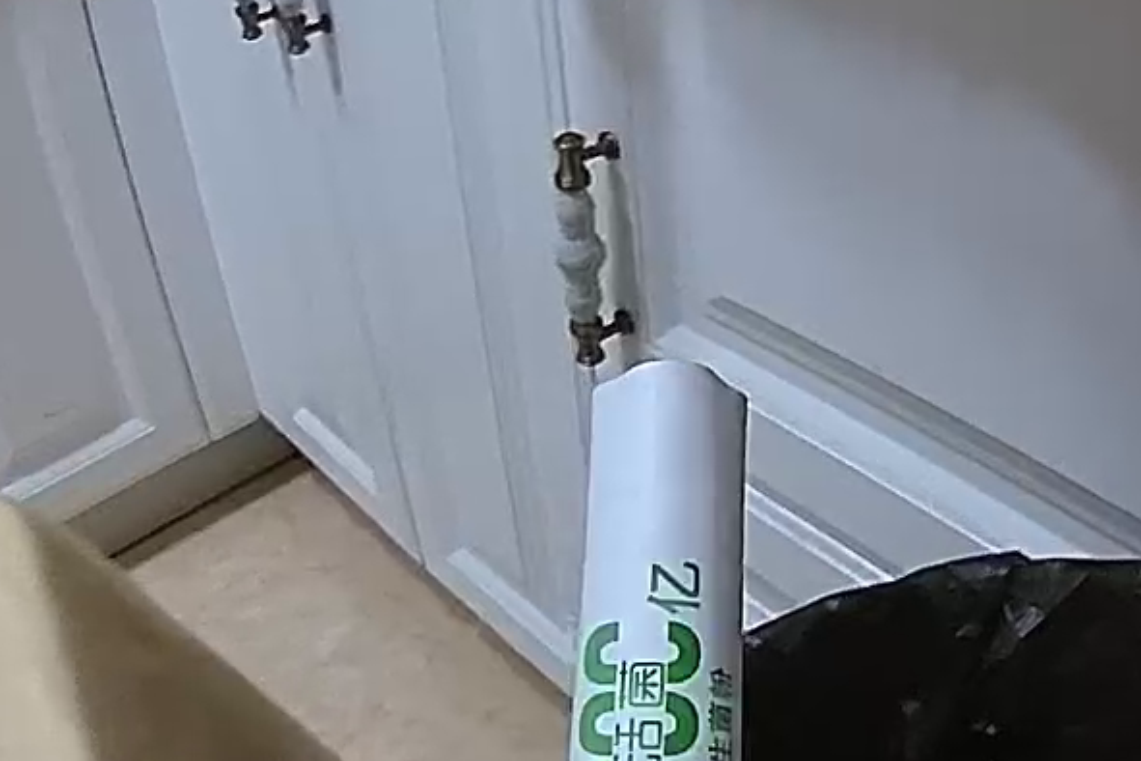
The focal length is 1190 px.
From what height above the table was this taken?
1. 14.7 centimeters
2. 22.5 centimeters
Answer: 1.
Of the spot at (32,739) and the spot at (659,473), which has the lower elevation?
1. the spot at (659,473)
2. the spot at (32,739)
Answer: 2.
